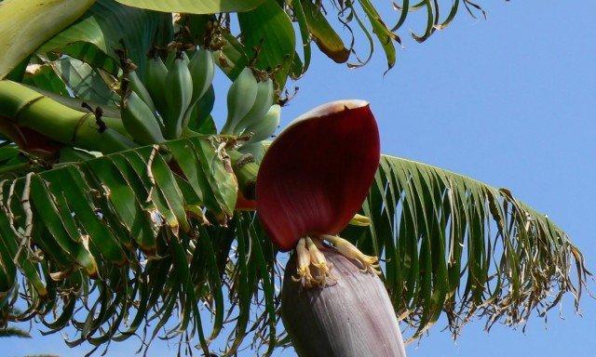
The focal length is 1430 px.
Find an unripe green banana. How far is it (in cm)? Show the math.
Pixel: (199, 79)
Opposite edges: (182, 129), (207, 50)
Span in the image = √((207 - 182)² + (129 - 50)²) = 83 px
Actual span ≈ 10.5 cm
Distance from the camera = focal length × actual span / span in the image = 1430 × 10.5 / 83 = 180.9 cm
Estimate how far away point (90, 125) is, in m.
1.69
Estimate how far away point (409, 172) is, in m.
2.33
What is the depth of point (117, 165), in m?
1.69
